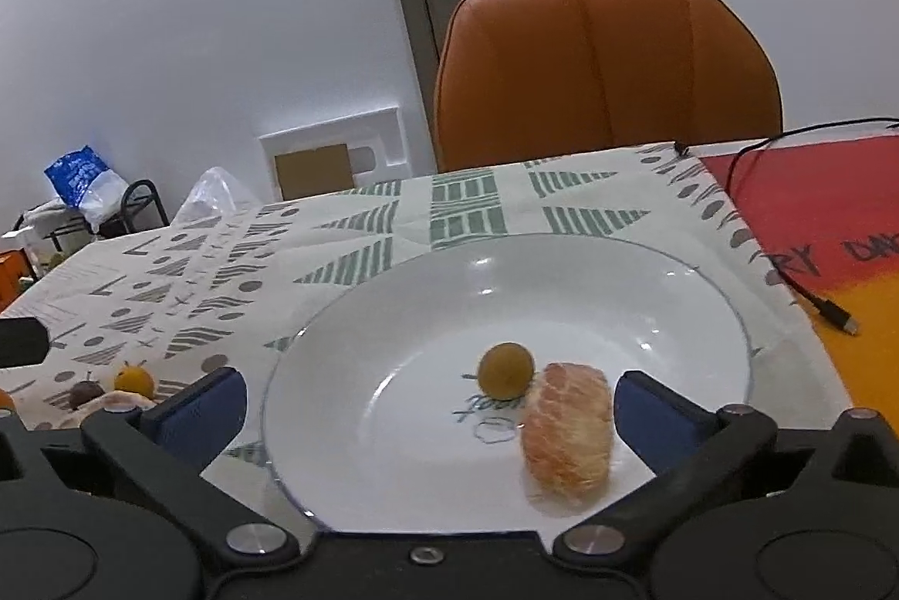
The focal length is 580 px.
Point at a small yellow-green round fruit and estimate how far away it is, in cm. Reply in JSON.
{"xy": [505, 371], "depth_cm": 25.4}
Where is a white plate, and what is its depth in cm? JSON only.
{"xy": [566, 282], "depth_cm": 30.4}
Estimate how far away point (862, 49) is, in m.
0.793
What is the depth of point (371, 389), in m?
0.281
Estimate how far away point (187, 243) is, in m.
0.545
